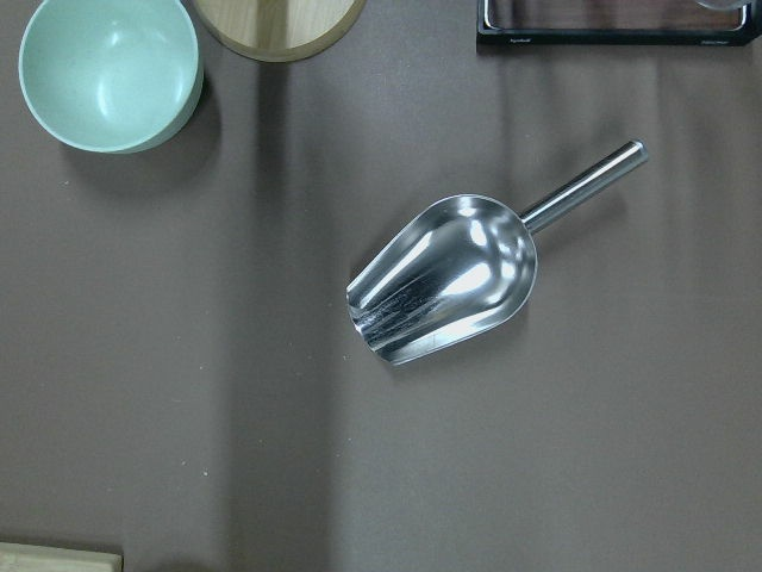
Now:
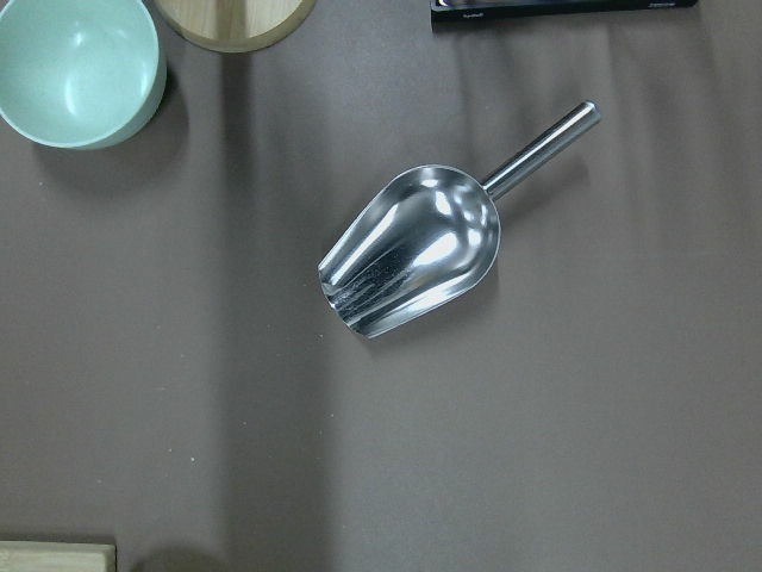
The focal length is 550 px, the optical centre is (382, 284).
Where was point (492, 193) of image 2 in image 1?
[530, 227]
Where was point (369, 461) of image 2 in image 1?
[384, 488]
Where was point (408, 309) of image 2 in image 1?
[436, 338]
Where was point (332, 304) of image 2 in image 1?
[358, 327]
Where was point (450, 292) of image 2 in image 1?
[480, 325]
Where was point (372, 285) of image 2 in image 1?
[400, 311]
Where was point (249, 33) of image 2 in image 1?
[289, 44]
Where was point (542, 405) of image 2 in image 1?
[564, 444]
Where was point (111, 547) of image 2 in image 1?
[118, 557]
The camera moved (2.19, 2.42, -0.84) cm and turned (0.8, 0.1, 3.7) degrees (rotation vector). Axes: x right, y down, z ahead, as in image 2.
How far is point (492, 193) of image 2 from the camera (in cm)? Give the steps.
Same point in image 1: (530, 227)
Lens distortion: small
Corrected for the turn = (530, 227) rotated by (-0.8, -0.1, -3.7) degrees = (525, 225)
Disparity in x = 525 - 492 = 33 px
Pixels from centre = 525 - 382 = 143 px
Depth = (focal length * move right - pixels from centre * move ahead) / disparity = (550 * 2.19 - 143 * (-0.84)) / 33 = (1204.5 - (-120.12)) / 33 = 1324.62 / 33 = 40.1 cm
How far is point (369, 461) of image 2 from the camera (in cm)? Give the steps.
Same point in image 1: (384, 488)
Lens distortion: small
Corrected for the turn = (384, 488) rotated by (-0.8, -0.1, -3.7) degrees = (397, 496)
Disparity in y = 496 - 461 = 35 px
Pixels from centre = 496 - 284 = 212 px
Depth = (focal length * move down - pixels from centre * move ahead) / disparity = (550 * 2.42 - 212 * (-0.84)) / 35 = (1331 - (-178.08)) / 35 = 1509.08 / 35 = 43.1 cm
